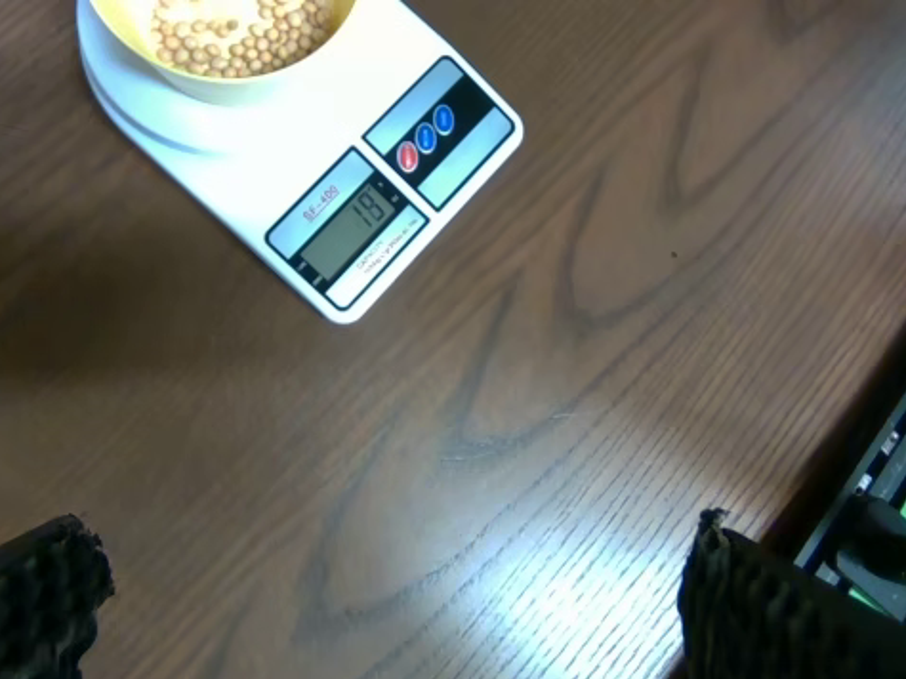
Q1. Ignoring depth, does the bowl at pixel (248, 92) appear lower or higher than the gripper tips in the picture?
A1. Higher

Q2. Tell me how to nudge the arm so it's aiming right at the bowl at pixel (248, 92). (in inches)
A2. 2.6 to the left, then 2.0 up

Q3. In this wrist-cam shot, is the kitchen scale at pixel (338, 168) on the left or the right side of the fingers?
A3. left

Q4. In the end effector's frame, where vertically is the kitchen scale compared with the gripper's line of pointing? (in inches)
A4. 0.5 up

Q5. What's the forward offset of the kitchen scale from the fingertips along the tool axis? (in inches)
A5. 9.9

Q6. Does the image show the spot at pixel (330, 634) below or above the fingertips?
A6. Below

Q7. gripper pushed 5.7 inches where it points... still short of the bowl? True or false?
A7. True

